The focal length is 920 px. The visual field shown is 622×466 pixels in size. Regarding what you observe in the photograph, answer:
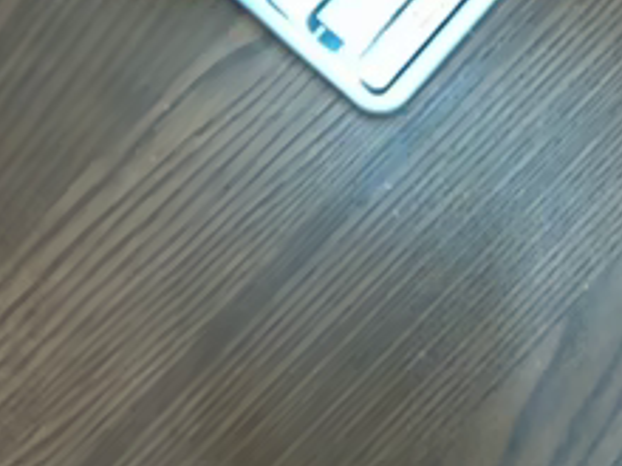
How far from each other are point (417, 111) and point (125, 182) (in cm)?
11.0

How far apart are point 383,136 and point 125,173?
0.10 meters

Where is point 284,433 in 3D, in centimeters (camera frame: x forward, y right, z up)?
(33.7, -0.8, -7.1)

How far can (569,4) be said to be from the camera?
0.33 meters

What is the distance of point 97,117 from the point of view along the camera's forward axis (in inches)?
13.73

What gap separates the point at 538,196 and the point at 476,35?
0.06 meters

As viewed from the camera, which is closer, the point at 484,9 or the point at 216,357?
the point at 484,9

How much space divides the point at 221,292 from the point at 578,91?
149 mm

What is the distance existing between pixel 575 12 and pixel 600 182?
0.208ft

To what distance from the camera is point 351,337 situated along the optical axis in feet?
1.10

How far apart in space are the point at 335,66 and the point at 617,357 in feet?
0.47

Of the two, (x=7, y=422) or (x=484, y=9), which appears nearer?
(x=484, y=9)

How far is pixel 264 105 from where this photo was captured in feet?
1.12

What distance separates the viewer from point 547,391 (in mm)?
325

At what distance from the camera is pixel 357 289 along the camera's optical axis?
33.4cm

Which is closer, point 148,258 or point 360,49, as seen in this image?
point 360,49

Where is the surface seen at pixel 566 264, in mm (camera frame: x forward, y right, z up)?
(324, 92, -11)

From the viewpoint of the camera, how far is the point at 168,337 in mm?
344

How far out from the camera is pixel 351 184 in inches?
13.19

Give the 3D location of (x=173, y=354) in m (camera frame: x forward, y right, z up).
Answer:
(0.343, -0.048, -0.043)

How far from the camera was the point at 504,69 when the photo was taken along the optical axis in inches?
12.92
